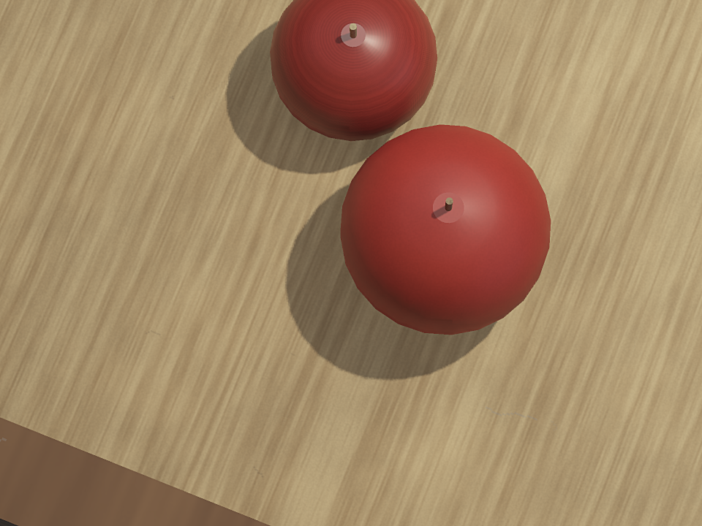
Figure out whether the point at x=411, y=509 or the point at x=93, y=471 is nearer the camera.
Answer:
point at x=93, y=471
Estimate how far from the lens the point at x=318, y=105 is. [cm] No need to be exact. Digits only.
Answer:
88
Depth of the point at x=469, y=54 from the viewer, in cm? No need to be exact. Digits only.
Answer:
93
Range to the point at x=394, y=127, in cm? No need to be exact. Digits only.
Answer:
89
